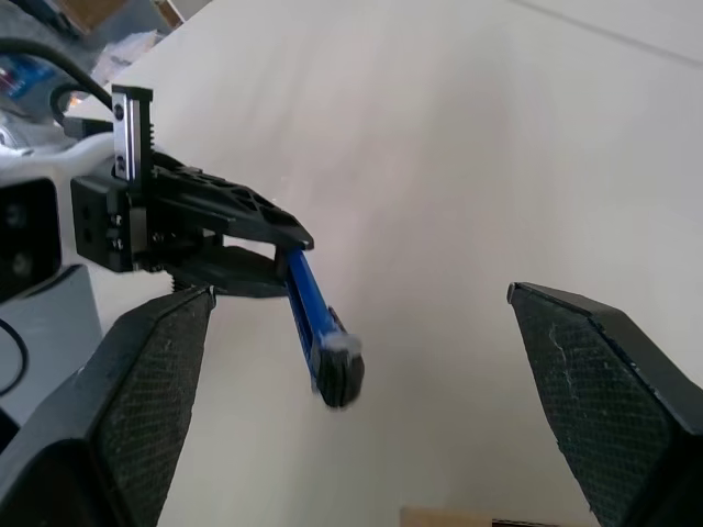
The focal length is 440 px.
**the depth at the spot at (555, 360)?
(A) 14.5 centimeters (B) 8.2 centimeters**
B

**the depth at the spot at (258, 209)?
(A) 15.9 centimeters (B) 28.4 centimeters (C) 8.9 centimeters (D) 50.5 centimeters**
A

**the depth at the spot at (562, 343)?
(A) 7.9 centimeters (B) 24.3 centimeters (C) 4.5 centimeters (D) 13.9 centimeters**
A

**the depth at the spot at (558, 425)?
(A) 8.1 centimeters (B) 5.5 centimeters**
A

